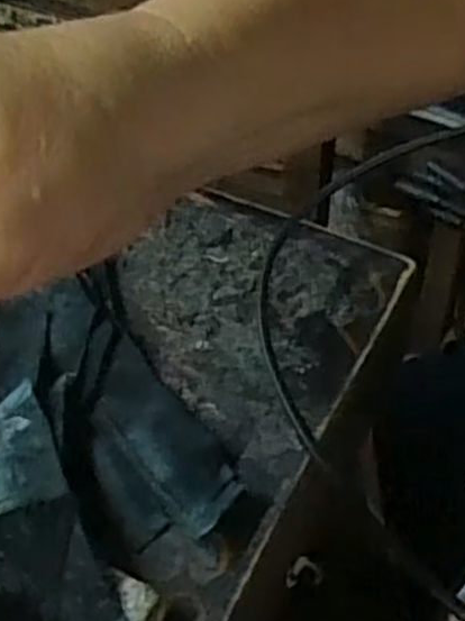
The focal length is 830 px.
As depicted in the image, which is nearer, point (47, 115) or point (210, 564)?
point (47, 115)

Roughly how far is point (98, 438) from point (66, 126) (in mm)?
209

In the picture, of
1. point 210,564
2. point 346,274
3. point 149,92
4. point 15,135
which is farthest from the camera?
point 346,274

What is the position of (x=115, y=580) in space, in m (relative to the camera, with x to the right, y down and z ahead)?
(-0.042, 0.096, 0.291)

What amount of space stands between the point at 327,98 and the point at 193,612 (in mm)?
188

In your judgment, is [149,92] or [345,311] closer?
[149,92]

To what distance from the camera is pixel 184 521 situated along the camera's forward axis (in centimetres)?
31.5

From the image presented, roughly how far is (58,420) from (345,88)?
0.587ft

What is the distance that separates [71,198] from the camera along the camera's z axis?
0.159 m

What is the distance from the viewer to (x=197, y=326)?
385 millimetres

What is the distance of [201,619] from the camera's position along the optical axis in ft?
0.982

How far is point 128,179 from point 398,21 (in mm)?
110

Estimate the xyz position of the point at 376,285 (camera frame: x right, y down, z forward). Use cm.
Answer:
(6.8, -1.1, 38.9)

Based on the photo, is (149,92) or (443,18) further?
(443,18)

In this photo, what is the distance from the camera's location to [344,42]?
22.8 cm

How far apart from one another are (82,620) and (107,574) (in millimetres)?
18

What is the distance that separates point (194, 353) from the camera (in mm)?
376

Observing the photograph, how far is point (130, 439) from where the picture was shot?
340 mm

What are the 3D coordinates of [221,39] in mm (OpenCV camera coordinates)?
(-2, -62, 189)

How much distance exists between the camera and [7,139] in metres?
0.152

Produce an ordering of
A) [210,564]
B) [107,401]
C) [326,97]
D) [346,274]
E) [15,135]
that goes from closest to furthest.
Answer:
[15,135], [326,97], [210,564], [107,401], [346,274]

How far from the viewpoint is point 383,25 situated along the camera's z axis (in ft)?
0.769

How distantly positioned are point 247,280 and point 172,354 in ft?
0.180
